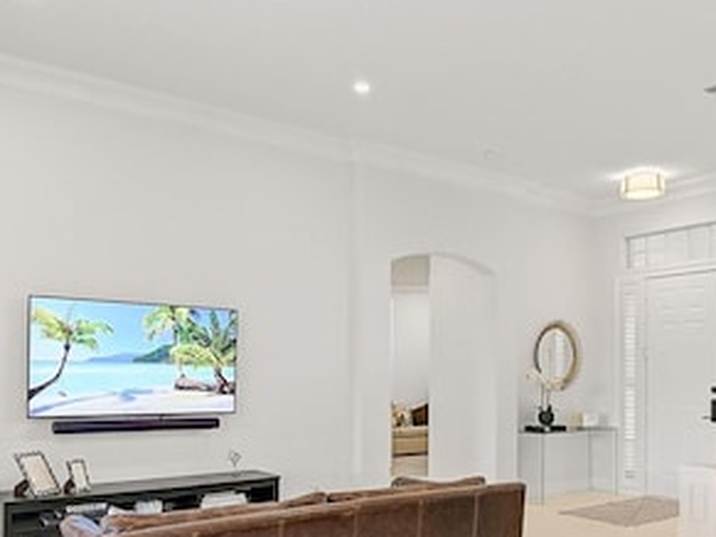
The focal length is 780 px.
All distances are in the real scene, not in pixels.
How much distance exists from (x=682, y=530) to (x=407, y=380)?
6.72 metres

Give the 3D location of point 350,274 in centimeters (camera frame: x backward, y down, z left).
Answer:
(-674, 7, 4)

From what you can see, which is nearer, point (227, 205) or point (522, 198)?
point (227, 205)

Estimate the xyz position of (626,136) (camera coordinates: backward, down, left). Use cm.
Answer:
(-634, -106, -220)

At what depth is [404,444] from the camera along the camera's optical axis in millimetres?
10456

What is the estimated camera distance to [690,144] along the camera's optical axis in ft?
21.1

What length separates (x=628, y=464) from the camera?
312 inches

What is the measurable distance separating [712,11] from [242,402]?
161 inches

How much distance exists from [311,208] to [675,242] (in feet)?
12.5

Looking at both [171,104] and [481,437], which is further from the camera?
[481,437]

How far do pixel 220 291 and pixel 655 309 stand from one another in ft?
14.7

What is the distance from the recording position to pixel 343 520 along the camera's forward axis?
123 inches

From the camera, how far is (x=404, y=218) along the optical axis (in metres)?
7.10

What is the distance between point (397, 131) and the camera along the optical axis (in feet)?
21.3

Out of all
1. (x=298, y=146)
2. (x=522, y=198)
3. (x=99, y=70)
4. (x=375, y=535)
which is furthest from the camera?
(x=522, y=198)

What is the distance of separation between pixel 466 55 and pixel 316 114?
61.1 inches

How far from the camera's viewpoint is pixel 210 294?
6.02 meters

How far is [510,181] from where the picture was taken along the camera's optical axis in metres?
7.80

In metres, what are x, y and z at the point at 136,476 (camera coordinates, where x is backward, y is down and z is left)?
(-5.52, 1.45, 1.50)

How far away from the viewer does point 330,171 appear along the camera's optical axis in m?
6.77

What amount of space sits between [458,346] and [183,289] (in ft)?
10.8

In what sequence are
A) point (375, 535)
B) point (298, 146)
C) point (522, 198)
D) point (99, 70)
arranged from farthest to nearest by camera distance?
1. point (522, 198)
2. point (298, 146)
3. point (99, 70)
4. point (375, 535)
